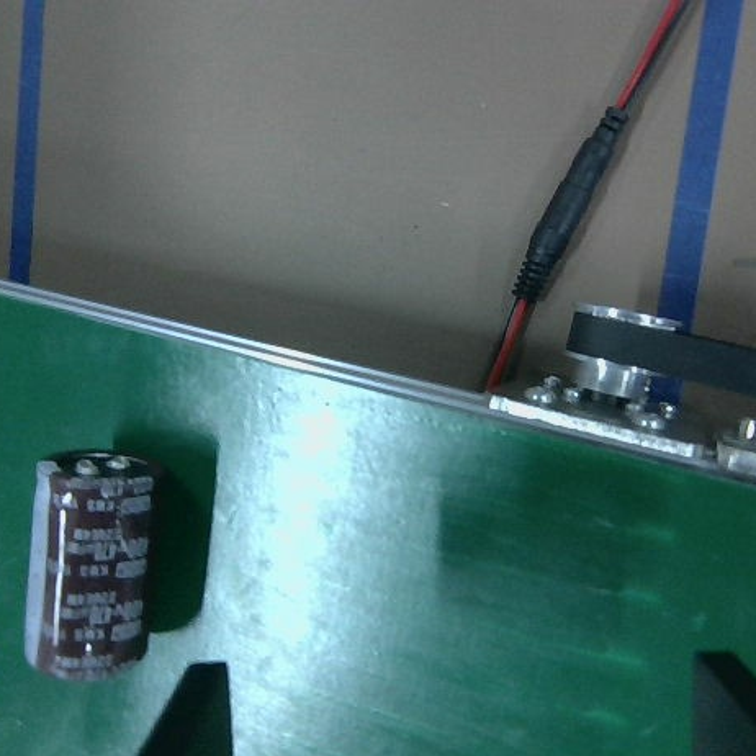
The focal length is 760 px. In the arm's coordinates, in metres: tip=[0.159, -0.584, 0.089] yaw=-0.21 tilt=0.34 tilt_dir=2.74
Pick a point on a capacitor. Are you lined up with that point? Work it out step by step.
Capacitor: pixel (95, 495)
Spot straight below the gripper: (479, 638)
Error right in the picture ≈ -0.088 m
Error up in the picture ≈ 0.035 m
Picture right, in the arm's axes = (cos(yaw), sin(yaw)) = (cos(-0.21), sin(-0.21)) = (0.978, -0.208)
Picture up, in the arm's axes = (-sin(yaw), cos(yaw)) = (0.208, 0.978)
Move = error right × picture right + error up × picture up = -0.088 × (0.978, -0.208) + 0.035 × (0.208, 0.978) = (-0.079, 0.053) m
New position = tip + move = (0.159, -0.584) + (-0.079, 0.053) = (0.080, -0.531) m
Distance to move = √((-0.079)² + 0.053²) = 0.095 m
Lined up (within 0.02 m)? 0.095 ≥ 0.02, so no
